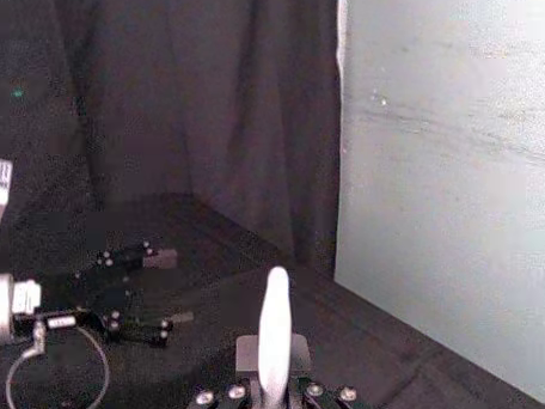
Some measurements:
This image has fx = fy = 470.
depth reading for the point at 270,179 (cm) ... 101
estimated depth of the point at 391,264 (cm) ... 99
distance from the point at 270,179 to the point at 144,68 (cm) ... 35
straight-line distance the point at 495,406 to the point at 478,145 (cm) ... 43
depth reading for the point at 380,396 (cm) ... 48
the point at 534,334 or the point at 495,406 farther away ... point at 534,334
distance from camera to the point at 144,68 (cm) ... 83
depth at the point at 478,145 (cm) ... 77
